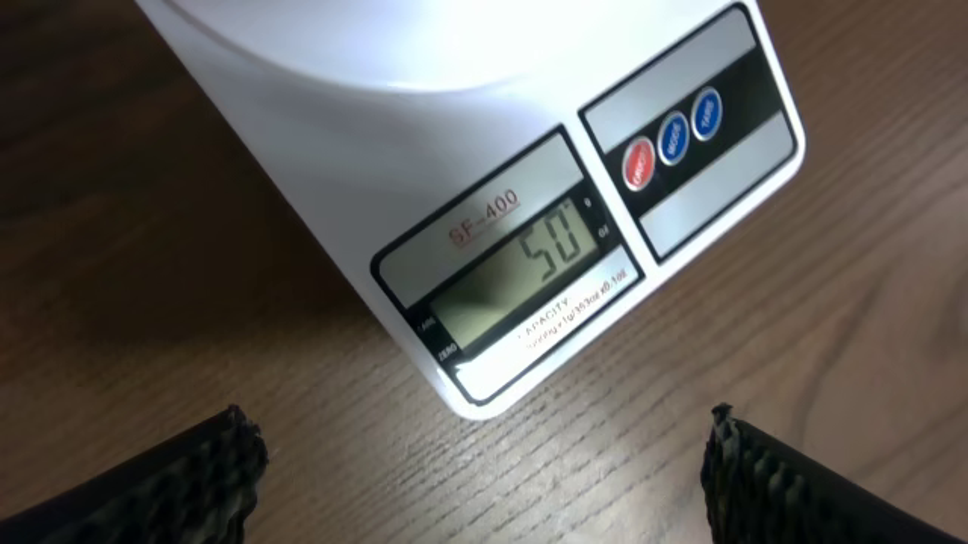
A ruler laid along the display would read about 0.051 m.
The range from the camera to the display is 0.145 m.
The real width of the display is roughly 0.017 m.
